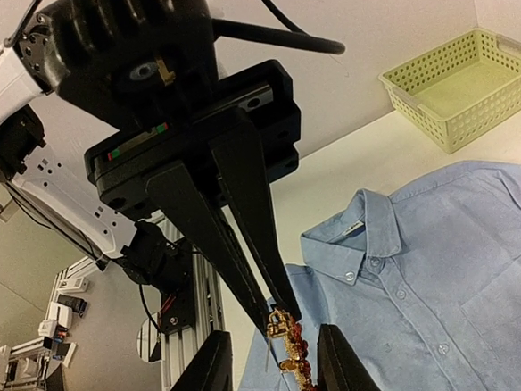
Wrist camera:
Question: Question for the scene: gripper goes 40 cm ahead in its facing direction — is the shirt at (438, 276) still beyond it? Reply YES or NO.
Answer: NO

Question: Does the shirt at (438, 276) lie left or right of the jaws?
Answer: right

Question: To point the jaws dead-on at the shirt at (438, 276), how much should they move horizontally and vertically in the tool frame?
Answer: right: 20.9 cm and down: 16.0 cm

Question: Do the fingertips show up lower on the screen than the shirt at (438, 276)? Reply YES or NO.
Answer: YES

